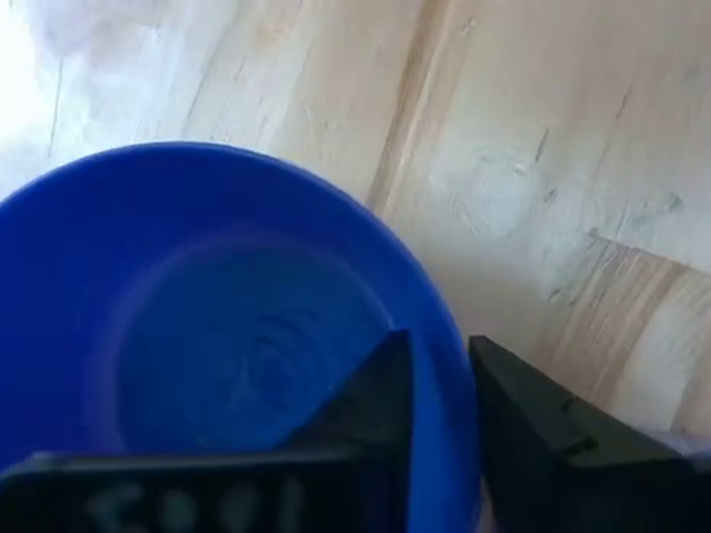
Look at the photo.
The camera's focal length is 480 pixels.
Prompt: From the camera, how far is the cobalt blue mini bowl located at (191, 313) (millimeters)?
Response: Its depth is about 136 millimeters.

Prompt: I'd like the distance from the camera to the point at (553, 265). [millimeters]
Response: 131 millimeters, roughly.

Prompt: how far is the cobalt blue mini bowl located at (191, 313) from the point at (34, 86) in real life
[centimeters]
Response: Best guess: 8.9 centimeters.

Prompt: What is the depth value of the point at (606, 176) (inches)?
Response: The depth is 5.1 inches.

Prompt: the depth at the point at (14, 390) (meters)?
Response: The point at (14, 390) sits about 0.123 meters away.

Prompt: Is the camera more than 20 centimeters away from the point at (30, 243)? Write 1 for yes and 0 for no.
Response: 0

